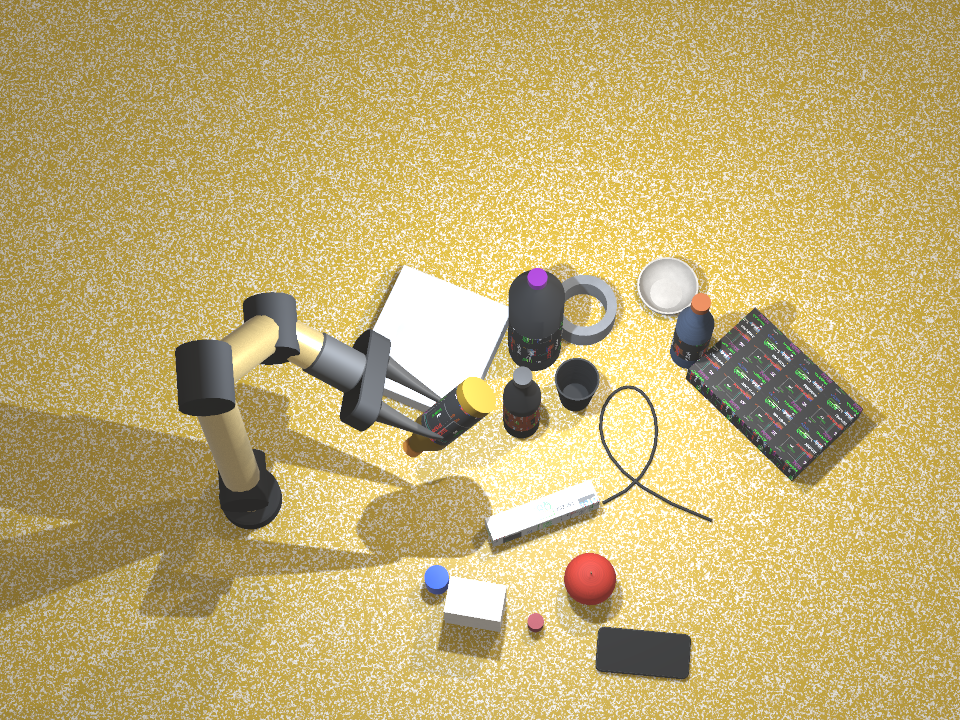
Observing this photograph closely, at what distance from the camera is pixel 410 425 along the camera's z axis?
2822 mm

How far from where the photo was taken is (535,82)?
340.5 centimetres

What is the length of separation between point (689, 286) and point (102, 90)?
108.1 cm

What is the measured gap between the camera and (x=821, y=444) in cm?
312.9

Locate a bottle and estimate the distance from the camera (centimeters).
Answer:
[692, 332], 308.3 centimeters

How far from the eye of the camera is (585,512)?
3.145 metres

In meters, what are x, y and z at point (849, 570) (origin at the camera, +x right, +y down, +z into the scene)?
(0.591, 0.336, 3.112)

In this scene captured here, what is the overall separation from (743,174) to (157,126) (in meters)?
1.018

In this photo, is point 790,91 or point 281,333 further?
point 790,91

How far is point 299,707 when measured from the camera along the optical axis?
3.050 metres

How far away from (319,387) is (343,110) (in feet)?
1.671

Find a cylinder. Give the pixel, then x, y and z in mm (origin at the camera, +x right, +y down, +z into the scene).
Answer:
(535,622), at (87, 413, 3065)

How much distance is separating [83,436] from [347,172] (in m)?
0.636

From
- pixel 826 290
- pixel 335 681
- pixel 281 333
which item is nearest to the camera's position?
pixel 281 333

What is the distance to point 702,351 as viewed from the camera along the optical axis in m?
3.159

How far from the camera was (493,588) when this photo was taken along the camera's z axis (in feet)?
9.928

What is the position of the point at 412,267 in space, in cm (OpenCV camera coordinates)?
(-11.4, -15.6, 329.3)

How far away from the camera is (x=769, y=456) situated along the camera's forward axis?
3.160 m

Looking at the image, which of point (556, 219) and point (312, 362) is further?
point (556, 219)
